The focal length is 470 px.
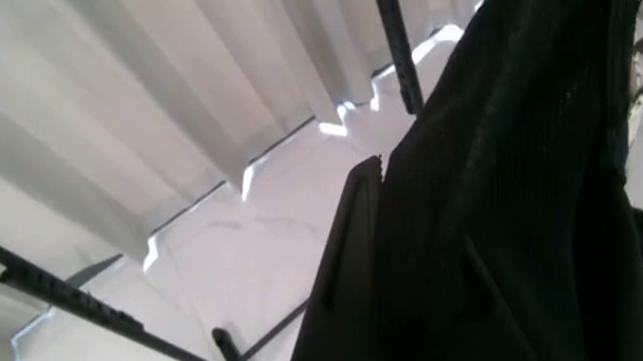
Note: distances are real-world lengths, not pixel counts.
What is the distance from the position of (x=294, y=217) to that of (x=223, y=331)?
1.330 feet

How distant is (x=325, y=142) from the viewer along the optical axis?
1.645 m

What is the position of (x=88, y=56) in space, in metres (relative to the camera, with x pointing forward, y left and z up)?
(1.193, 0.577, 0.309)

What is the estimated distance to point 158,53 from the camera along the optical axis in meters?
1.312

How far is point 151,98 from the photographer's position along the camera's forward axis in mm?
1331

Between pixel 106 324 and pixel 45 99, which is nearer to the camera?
pixel 106 324

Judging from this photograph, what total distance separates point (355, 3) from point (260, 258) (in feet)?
2.855

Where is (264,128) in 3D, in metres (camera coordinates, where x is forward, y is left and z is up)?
(1.651, 0.193, 0.182)

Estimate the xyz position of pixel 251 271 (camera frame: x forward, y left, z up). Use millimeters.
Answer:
(1439, 208, -280)

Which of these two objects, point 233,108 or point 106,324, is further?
point 233,108

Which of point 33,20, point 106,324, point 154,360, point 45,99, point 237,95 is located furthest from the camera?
point 237,95

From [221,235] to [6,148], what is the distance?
640mm

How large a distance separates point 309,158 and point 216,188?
1.147 ft

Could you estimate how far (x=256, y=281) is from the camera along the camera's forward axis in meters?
1.412

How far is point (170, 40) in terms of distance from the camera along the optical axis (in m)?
1.310

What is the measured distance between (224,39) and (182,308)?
2.698 ft

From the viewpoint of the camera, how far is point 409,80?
91.3 centimetres

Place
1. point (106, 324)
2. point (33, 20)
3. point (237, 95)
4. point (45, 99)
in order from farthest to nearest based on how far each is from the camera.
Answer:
1. point (237, 95)
2. point (45, 99)
3. point (33, 20)
4. point (106, 324)

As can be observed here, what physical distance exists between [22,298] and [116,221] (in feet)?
1.315

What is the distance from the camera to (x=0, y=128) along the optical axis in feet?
3.885

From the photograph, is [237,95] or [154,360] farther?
[237,95]

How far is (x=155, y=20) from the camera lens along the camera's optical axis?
125.0cm

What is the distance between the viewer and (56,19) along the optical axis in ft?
3.596
